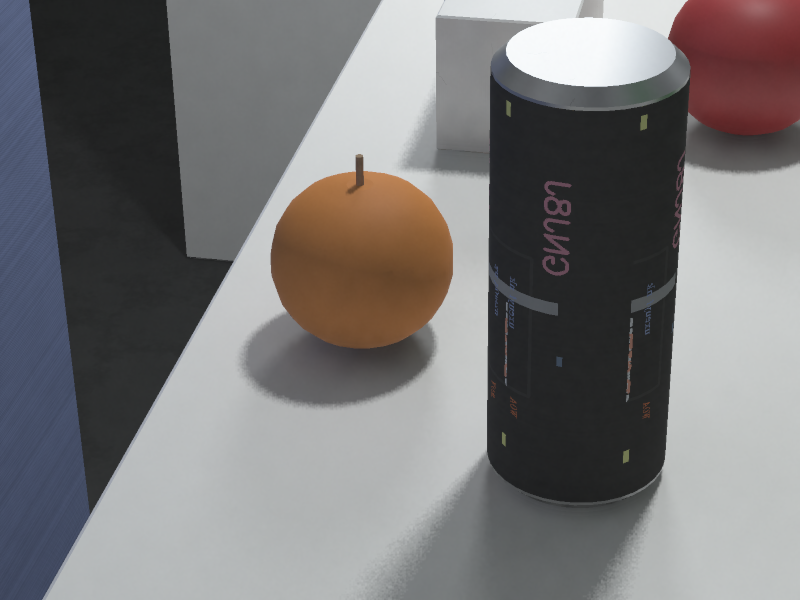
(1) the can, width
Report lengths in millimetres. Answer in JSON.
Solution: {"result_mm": 52}
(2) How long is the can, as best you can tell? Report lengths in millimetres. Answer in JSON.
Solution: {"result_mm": 139}
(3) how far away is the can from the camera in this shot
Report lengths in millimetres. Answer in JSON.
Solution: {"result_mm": 529}
